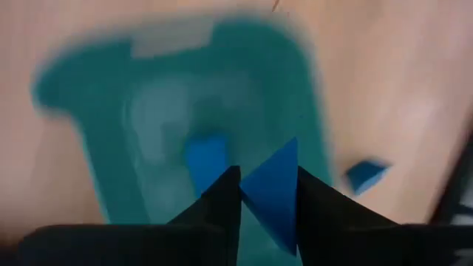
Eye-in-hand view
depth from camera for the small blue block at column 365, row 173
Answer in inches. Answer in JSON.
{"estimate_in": 11.3}
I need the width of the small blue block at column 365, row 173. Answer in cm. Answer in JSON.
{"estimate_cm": 3.0}
